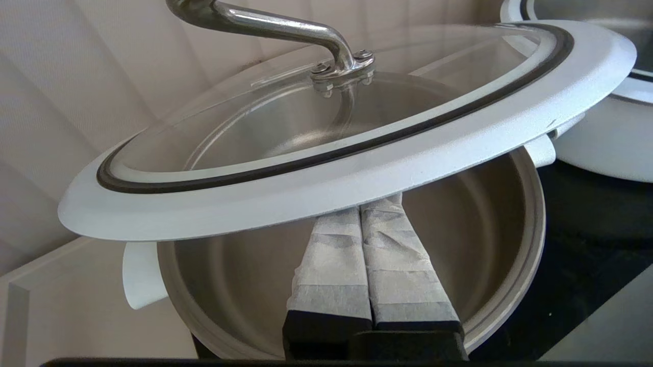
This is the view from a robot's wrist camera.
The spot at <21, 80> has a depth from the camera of 33.9 cm.
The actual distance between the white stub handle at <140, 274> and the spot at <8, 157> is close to 24.7 cm.
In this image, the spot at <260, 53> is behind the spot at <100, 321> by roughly 7.8 cm.
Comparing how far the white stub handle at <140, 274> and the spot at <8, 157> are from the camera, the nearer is the white stub handle at <140, 274>.
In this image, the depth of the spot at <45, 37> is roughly 32.8 cm.
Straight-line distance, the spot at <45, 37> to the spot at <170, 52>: 11.4 cm.
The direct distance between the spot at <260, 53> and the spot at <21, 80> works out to 25.7 cm.
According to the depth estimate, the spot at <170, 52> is 38.7 cm from the camera.
